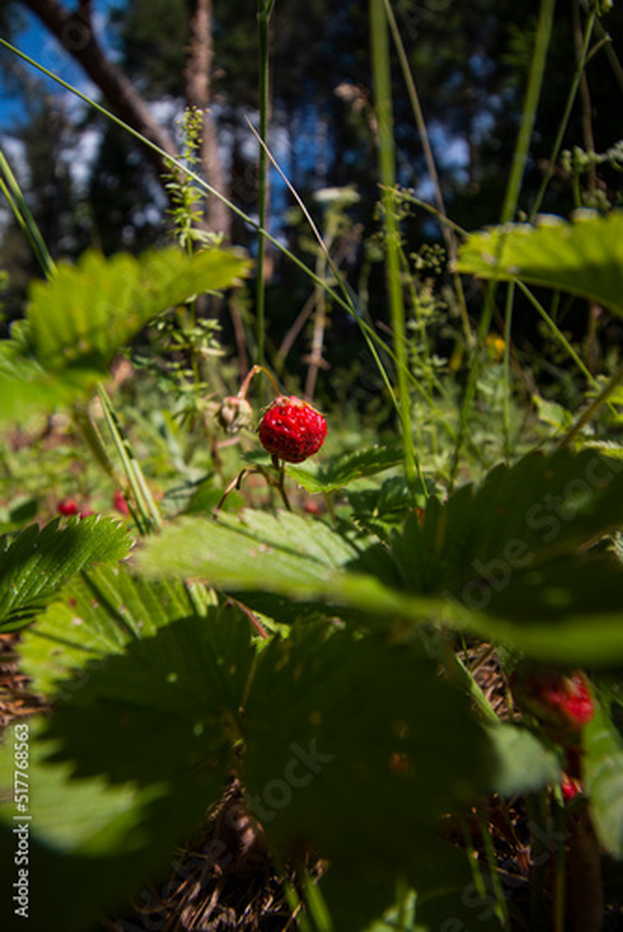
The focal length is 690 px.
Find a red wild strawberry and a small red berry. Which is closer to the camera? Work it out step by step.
Red wild strawberry: at (554, 696), depth ≈ 8.8 cm
Small red berry: at (291, 429), depth ≈ 13.5 cm
Depths: 8.8 < 13.5
Closer: red wild strawberry
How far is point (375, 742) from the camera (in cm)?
8.3
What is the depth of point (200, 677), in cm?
9.4
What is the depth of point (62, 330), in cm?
8.8
